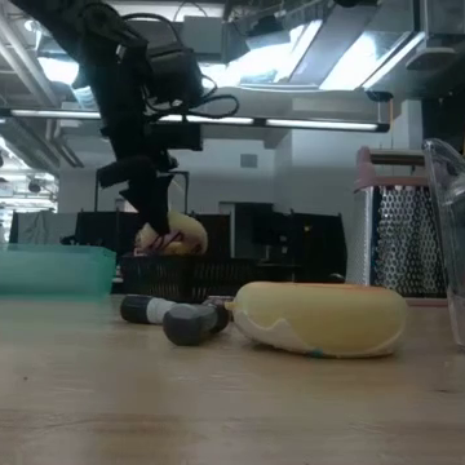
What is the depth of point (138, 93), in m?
0.498
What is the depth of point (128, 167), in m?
0.429
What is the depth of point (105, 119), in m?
0.498
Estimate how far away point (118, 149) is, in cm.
49.9
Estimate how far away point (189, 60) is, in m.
0.517
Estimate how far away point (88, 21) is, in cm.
46.8
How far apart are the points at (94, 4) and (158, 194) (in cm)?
22.7
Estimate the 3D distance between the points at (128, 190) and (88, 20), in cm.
19.3
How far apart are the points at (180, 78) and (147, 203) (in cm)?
15.7
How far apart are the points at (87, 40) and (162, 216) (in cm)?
21.7
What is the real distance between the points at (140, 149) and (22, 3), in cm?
21.4
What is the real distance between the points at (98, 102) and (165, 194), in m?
0.136
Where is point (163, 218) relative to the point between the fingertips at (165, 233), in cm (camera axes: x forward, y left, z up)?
-1.4, 0.3, 1.7
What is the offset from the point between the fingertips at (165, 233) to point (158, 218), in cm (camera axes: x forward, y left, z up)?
-1.4, 0.9, 1.7
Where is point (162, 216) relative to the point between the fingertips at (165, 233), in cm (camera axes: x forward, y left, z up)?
-1.6, 0.4, 2.1
